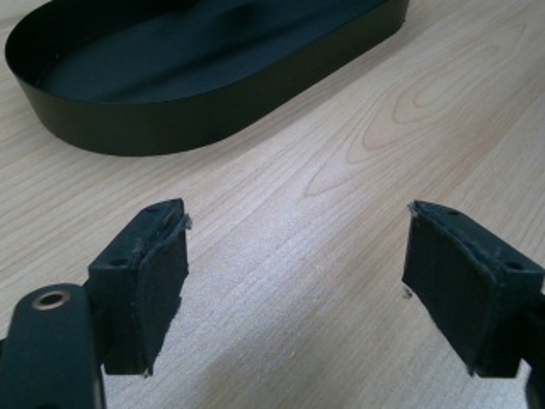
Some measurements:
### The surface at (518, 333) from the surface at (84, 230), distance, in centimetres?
14.9 centimetres

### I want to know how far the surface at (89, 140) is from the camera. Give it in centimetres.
17.6 centimetres

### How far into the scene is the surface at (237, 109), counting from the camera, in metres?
0.184 metres

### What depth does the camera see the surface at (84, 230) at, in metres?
0.152 metres

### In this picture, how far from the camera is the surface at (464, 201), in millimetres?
168 millimetres

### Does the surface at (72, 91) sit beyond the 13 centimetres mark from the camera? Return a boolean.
true

